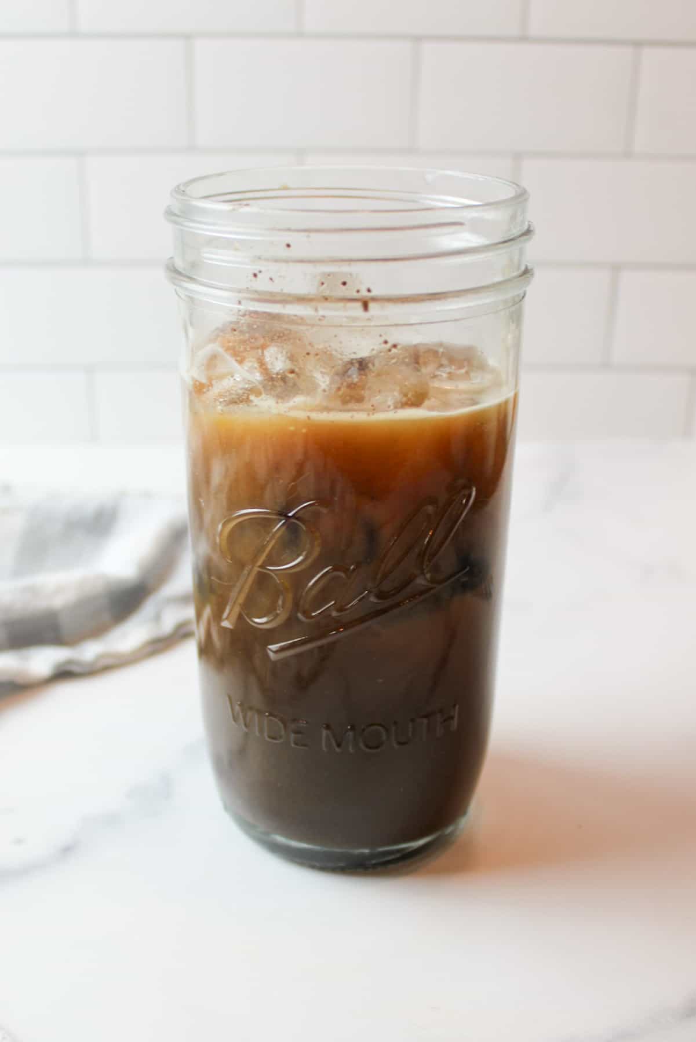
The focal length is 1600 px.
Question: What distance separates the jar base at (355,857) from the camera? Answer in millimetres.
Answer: 397 millimetres from the camera.

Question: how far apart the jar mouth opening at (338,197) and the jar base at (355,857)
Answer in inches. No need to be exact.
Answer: Just about 7 inches.

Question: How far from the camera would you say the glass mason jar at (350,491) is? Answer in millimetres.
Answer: About 361 millimetres.

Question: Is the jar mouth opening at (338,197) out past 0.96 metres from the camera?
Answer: No

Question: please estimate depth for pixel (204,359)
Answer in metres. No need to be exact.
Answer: Depth: 0.38 metres.

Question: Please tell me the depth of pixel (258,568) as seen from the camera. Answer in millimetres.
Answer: Around 374 millimetres.

